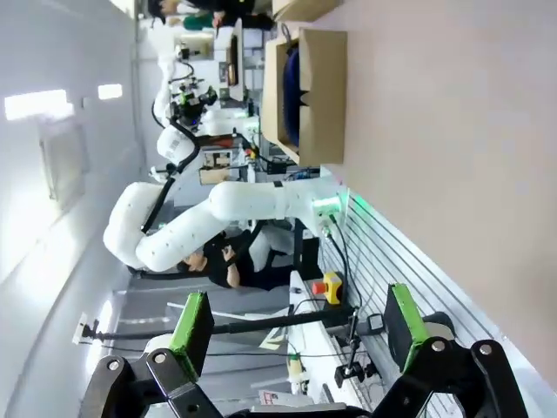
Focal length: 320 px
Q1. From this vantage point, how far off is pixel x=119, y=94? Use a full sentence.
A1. From the viewpoint of this photo, pixel x=119, y=94 is 4.3m away.

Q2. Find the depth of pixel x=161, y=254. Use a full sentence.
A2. Relative to the camera, pixel x=161, y=254 sits at a depth of 0.8m.

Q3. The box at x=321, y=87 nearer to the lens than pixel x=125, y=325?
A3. Yes.

